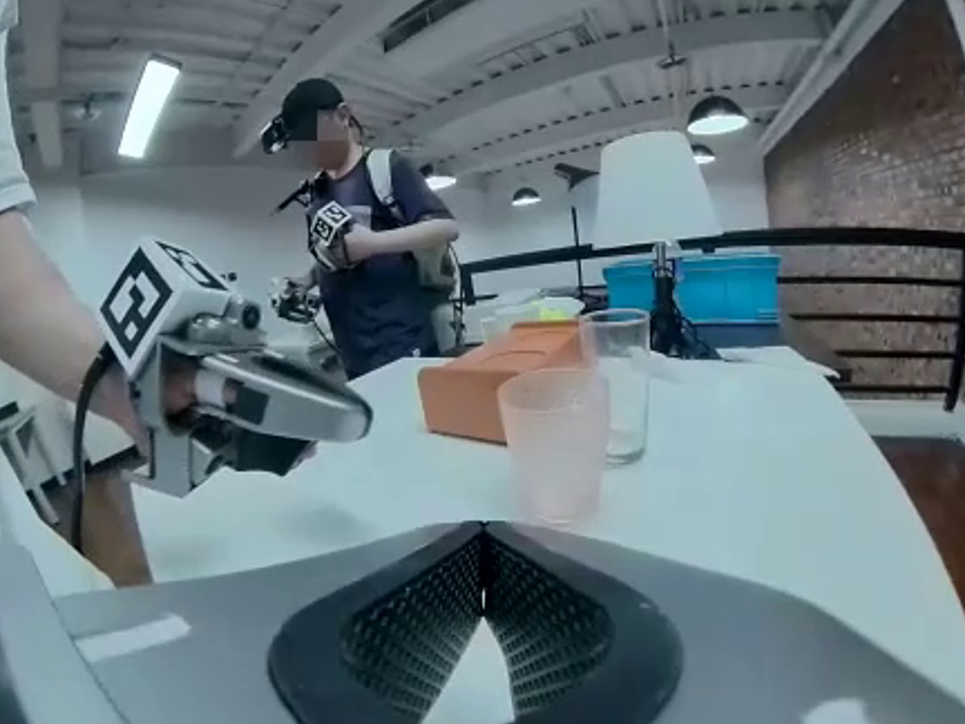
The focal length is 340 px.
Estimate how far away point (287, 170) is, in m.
3.438
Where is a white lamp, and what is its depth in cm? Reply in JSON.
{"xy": [653, 193], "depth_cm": 43.8}
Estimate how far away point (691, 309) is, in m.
0.698
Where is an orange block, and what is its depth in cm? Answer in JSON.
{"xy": [456, 392], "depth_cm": 36.4}
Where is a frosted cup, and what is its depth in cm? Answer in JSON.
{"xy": [555, 412], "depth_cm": 20.2}
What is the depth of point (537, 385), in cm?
25.9
